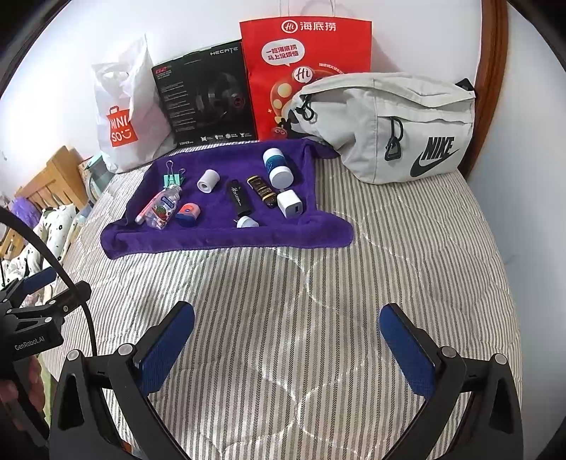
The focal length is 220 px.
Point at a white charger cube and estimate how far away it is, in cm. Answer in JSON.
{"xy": [289, 203], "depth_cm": 28.8}
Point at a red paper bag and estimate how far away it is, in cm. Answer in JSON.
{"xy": [308, 71], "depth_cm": 29.5}
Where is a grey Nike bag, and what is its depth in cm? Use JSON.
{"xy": [389, 127], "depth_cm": 25.5}
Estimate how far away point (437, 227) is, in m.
0.287
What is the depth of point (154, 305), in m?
0.249
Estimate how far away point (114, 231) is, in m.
0.278
